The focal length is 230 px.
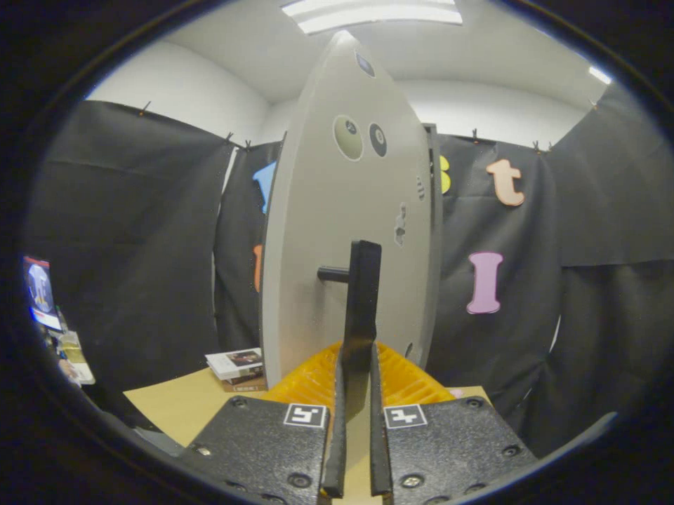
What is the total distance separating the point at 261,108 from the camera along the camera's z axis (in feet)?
5.779

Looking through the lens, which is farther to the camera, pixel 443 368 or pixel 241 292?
pixel 241 292

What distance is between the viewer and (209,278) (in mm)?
1128

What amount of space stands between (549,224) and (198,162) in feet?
6.053

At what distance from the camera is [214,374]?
0.724 metres

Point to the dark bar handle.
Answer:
(362,309)

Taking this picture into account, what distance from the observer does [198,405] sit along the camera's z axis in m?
0.484

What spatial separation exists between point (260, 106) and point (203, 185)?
1387 millimetres

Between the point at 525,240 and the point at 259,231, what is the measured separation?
129.2 centimetres

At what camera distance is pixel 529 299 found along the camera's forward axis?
2.451 ft

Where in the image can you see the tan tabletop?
(180, 407)

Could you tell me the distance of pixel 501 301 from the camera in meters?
0.806

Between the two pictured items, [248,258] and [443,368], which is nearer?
[443,368]

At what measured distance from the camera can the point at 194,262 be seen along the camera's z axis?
41.68 inches

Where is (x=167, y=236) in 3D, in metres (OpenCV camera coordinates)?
(-0.864, -0.106, 0.935)

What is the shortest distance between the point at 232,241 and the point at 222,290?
0.997ft

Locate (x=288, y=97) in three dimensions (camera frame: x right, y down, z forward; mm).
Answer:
(-544, -1824, 1796)

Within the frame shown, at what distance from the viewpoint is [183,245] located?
101.1cm

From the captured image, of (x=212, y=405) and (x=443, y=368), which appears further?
(x=443, y=368)

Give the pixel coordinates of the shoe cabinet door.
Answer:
(335, 231)
